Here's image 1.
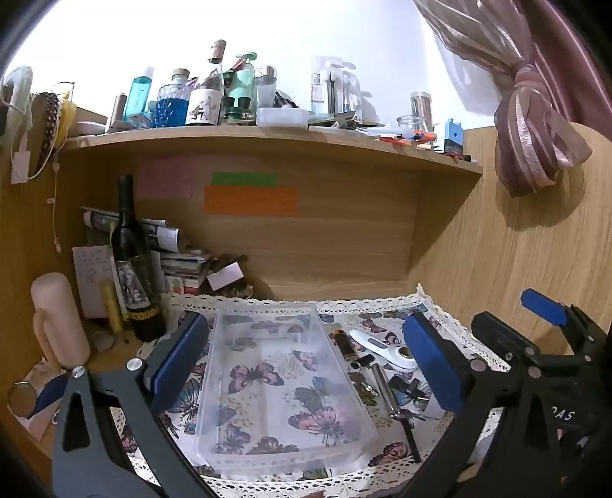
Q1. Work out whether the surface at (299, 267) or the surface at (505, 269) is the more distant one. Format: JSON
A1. {"answer": "surface at (299, 267)"}

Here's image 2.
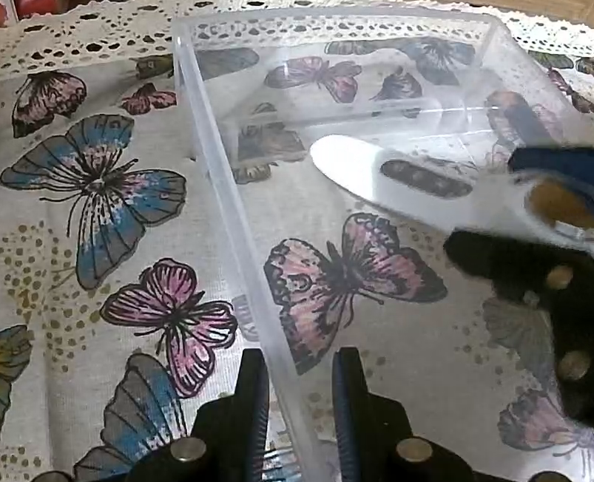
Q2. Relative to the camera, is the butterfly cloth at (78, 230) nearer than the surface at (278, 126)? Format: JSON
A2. {"answer": true}

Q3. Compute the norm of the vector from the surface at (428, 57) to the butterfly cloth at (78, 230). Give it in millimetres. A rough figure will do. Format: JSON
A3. {"answer_mm": 185}

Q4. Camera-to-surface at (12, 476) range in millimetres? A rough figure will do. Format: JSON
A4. {"answer_mm": 126}

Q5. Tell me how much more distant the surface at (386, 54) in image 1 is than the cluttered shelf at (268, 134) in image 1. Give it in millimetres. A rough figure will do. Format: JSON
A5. {"answer_mm": 186}

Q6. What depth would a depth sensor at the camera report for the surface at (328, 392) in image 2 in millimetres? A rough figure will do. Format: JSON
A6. {"answer_mm": 164}

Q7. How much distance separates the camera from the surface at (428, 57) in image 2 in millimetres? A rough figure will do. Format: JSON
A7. {"answer_mm": 206}

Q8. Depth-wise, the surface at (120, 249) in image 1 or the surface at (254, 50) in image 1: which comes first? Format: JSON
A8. {"answer": "surface at (120, 249) in image 1"}

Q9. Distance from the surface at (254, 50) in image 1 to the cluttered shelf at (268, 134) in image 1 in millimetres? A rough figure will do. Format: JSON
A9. {"answer_mm": 371}

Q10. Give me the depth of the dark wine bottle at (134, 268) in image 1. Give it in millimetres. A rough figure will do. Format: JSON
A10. {"answer_mm": 301}

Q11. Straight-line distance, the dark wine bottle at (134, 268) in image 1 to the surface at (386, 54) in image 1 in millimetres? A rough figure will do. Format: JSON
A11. {"answer_mm": 764}

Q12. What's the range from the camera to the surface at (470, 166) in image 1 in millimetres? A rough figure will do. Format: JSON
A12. {"answer_mm": 332}

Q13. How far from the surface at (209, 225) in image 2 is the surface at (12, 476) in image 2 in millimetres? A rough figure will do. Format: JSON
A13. {"answer_mm": 134}

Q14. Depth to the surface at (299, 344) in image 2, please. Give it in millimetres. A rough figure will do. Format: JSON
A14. {"answer_mm": 173}

